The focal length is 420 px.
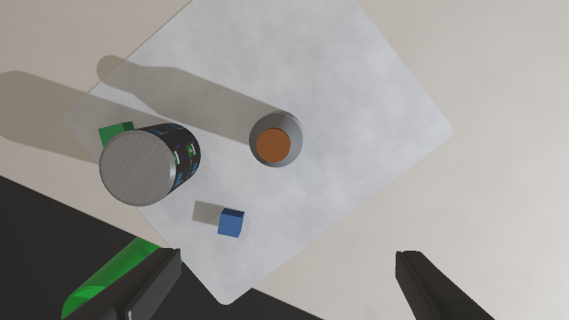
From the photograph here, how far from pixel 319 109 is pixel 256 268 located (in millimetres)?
211

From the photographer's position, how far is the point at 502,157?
19.36 inches

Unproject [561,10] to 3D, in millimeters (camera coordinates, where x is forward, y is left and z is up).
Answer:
(465, -306, 166)

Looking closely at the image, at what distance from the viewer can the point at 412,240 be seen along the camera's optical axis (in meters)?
0.511

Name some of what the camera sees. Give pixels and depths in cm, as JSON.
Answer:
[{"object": "can", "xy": [148, 163], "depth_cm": 39.4}, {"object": "cube", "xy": [230, 222], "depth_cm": 48.9}, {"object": "bottle", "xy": [276, 139], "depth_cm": 37.0}]

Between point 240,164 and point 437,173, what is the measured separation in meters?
0.234

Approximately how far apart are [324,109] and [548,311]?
0.372 meters

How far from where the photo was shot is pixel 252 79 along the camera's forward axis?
48.8 cm

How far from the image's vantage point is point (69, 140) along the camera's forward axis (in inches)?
20.00

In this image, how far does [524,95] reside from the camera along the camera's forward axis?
1.576 ft

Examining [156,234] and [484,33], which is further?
[156,234]

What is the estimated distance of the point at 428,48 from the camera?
47.6 cm

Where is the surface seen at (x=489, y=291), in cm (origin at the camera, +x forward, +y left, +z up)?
(51.7, -25.2, -16.1)

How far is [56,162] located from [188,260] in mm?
200

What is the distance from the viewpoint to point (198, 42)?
0.484 meters

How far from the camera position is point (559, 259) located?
0.508 m
